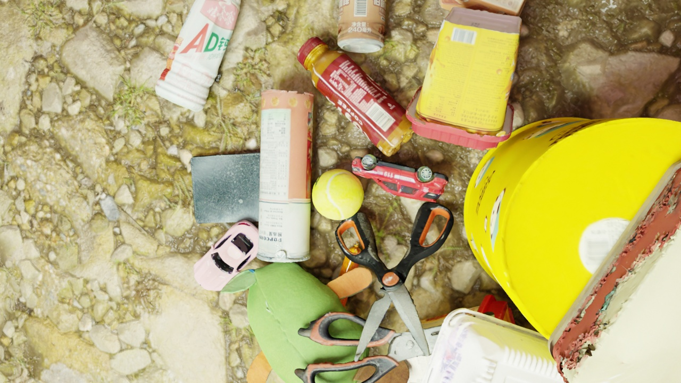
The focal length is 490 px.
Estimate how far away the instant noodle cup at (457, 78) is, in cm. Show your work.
Edges: (478, 9), (456, 145)
Physical size across the view: about 15.0 cm
Size in pixels = sqrt((478 - 456)^2 + (145 - 9)^2) = 138 px
Depth = focal length * physical size / size in pixels = 490 * 15.0 / 138 = 53.3 cm
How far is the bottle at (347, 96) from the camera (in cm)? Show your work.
Edges: (303, 43), (405, 142)
Physical size across the view: about 17.7 cm
Size in pixels = sqrt((405 - 303)^2 + (142 - 43)^2) = 142 px
Depth = focal length * physical size / size in pixels = 490 * 17.7 / 142 = 61.1 cm
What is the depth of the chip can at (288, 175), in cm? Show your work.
Edges: (287, 90), (283, 262)
Physical size across the view: about 22.2 cm
Size in pixels = sqrt((287 - 283)^2 + (262 - 90)^2) = 172 px
Depth = focal length * physical size / size in pixels = 490 * 22.2 / 172 = 63.2 cm
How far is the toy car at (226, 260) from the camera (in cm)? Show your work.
Edges: (199, 285), (257, 228)
Physical size across the view: about 11.2 cm
Size in pixels = sqrt((257 - 199)^2 + (285 - 228)^2) = 81 px
Depth = focal length * physical size / size in pixels = 490 * 11.2 / 81 = 67.8 cm
